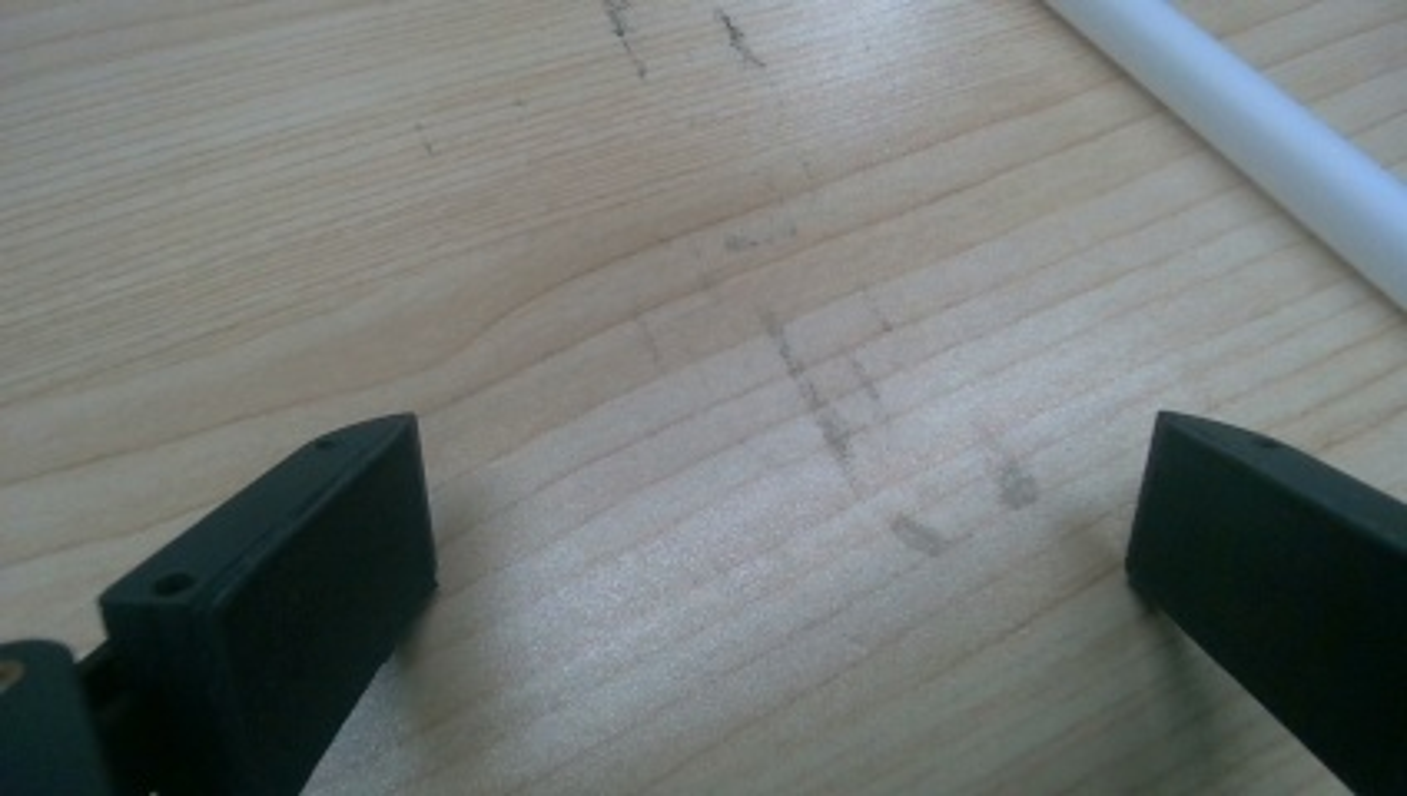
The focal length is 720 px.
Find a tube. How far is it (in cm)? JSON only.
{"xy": [1262, 140], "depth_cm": 13.4}
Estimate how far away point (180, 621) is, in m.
0.05
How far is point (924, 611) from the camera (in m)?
0.10
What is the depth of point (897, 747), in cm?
9.2
